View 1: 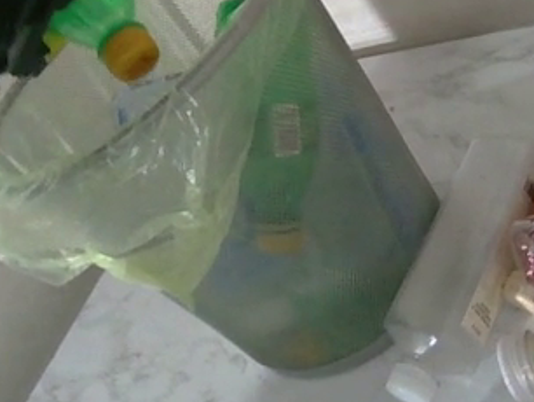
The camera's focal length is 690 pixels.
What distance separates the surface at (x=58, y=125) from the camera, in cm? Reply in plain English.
Looks like 54.3 centimetres.

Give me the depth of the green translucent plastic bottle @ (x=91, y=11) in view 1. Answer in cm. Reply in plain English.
It's about 36.6 centimetres away.

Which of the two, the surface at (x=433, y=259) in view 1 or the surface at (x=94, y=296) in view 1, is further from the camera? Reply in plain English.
That's the surface at (x=94, y=296) in view 1.

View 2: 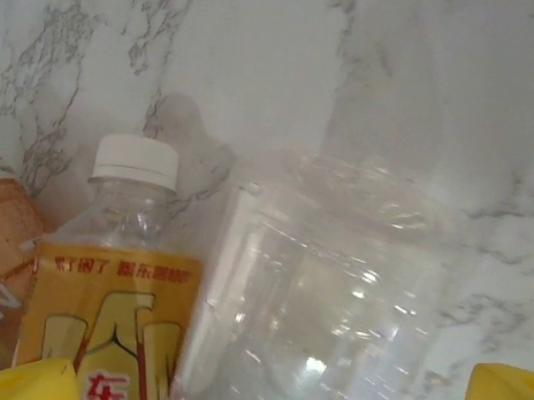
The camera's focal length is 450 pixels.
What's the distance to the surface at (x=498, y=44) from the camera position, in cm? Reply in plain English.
The depth is 12.4 centimetres.

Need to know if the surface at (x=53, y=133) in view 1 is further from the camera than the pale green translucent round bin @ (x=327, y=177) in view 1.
Yes.

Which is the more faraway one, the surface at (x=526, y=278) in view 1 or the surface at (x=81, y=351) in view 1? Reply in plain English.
The surface at (x=81, y=351) in view 1 is farther.

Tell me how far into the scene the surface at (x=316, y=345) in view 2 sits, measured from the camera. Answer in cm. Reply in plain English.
Roughly 16.4 centimetres.

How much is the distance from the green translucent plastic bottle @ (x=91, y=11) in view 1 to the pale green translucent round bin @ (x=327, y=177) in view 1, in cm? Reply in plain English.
Best guess: 17.5 centimetres.

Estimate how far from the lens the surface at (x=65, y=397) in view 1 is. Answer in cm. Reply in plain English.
Roughly 72.9 centimetres.

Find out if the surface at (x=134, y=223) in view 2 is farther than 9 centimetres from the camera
Yes.

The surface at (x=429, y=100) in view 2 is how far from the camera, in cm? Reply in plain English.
I'd say 13.5 centimetres.

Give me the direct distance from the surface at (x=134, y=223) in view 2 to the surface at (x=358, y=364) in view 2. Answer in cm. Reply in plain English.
Roughly 9.2 centimetres.

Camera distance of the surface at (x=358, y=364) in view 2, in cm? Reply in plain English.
I'd say 15.8 centimetres.

